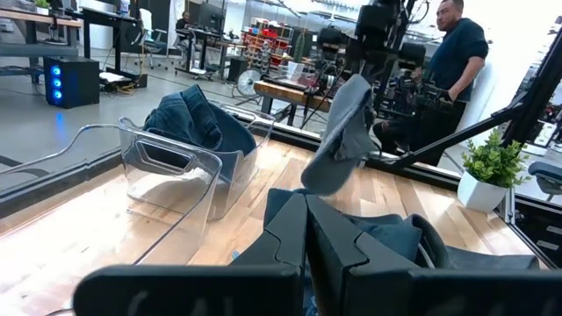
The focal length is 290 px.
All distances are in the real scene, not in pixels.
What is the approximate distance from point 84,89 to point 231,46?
2143 mm

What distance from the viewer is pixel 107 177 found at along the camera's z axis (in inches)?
17.24

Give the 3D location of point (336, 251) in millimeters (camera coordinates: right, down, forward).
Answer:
(13, 21, 67)

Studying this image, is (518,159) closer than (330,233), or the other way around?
(330,233)

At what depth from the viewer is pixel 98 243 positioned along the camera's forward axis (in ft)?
1.037

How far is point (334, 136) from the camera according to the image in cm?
41.2

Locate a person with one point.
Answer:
(450, 66)

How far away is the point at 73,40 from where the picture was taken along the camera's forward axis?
2716mm

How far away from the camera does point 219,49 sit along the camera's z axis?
14.420 ft

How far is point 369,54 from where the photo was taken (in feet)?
1.661

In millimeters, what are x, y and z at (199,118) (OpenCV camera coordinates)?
(-151, -77, 518)

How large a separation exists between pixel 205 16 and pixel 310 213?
482.1 centimetres

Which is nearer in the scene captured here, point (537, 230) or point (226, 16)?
point (537, 230)

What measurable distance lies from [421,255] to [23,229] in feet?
1.589

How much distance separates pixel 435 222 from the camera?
56.1cm

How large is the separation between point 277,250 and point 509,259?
445 mm

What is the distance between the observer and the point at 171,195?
42.1 cm

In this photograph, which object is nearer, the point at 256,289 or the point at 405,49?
the point at 256,289
